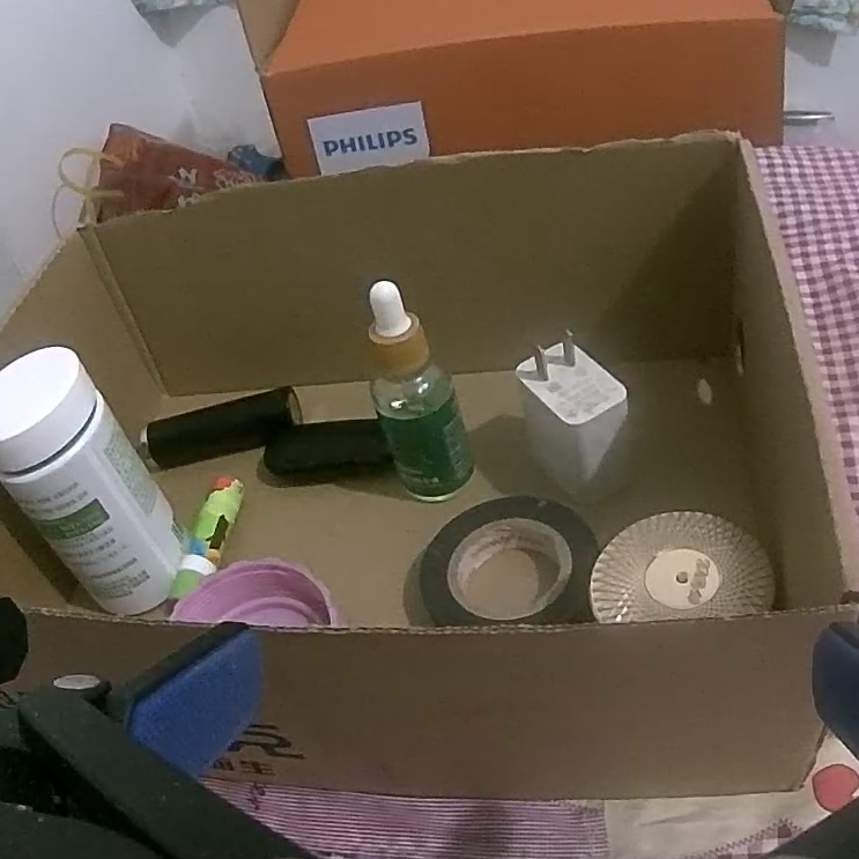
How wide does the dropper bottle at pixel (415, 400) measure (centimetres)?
Maybe 3.0 centimetres.
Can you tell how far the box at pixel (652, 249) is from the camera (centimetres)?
Its depth is about 35.1 centimetres.
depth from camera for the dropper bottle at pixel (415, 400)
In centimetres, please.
That's 31.6 centimetres.
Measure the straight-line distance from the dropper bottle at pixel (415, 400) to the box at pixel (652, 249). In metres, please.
Straight line: 0.117 metres.
